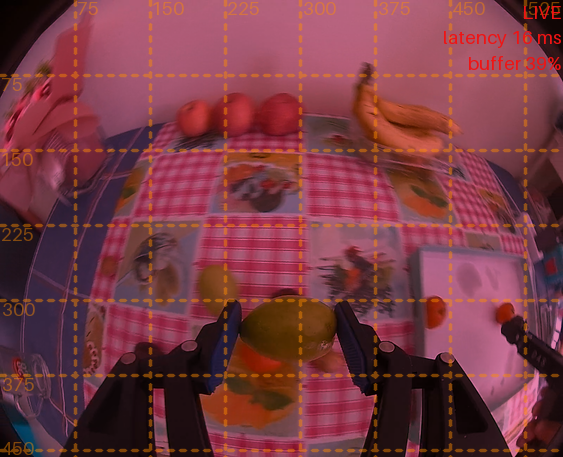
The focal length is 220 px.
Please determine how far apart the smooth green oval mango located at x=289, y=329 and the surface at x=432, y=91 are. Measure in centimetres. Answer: 48.7
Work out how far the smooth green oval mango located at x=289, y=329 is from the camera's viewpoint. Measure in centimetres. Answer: 9.0
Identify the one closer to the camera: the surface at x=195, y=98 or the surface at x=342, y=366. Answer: surface at x=342, y=366
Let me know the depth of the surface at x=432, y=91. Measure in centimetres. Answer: 26.7
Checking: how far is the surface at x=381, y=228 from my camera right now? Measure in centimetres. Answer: 24.7
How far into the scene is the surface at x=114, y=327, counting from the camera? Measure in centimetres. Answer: 18.9
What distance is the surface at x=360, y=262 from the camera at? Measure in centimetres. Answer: 23.2
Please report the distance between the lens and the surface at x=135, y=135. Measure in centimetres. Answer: 35.0
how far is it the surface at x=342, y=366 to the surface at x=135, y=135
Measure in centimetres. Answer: 56.5
